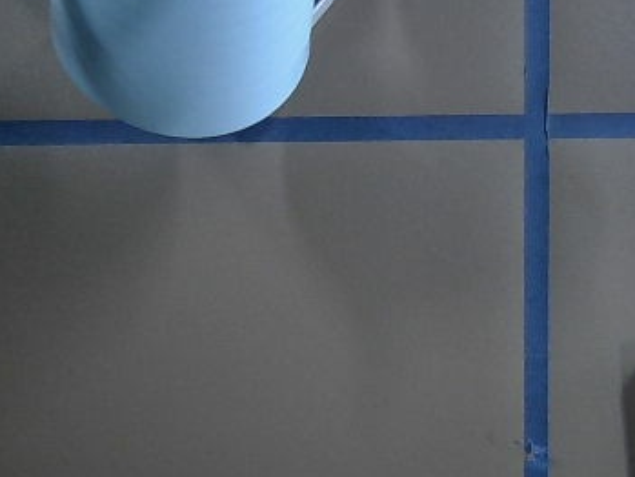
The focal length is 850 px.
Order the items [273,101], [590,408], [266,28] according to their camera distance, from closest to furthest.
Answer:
[266,28], [273,101], [590,408]

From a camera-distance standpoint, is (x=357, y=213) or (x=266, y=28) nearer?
(x=266, y=28)

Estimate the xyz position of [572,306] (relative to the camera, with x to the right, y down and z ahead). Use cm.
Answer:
(10.3, 2.8, 33.5)

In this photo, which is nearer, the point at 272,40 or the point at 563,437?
the point at 272,40

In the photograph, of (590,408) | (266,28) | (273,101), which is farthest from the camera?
(590,408)

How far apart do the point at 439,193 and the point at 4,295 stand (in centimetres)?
18.0

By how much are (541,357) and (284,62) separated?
0.171m

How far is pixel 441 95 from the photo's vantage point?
33.7 cm

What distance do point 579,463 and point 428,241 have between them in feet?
0.363

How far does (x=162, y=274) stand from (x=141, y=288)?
0.42 inches

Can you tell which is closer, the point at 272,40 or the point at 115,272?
the point at 272,40

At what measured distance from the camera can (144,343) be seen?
13.74 inches

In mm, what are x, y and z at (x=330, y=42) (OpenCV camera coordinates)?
(5, -78, 339)

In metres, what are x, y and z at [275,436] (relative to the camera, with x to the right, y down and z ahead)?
(-0.017, 0.081, 0.346)

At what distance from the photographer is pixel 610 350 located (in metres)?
0.334

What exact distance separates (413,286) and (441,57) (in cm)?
9.2

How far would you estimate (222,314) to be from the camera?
0.346 meters

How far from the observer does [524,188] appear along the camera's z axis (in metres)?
0.335

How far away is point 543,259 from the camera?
0.336m

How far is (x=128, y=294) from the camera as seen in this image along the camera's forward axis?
1.144 ft

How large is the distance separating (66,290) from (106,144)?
0.061 meters

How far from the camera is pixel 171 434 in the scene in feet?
1.146

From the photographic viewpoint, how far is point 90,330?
35.0 centimetres
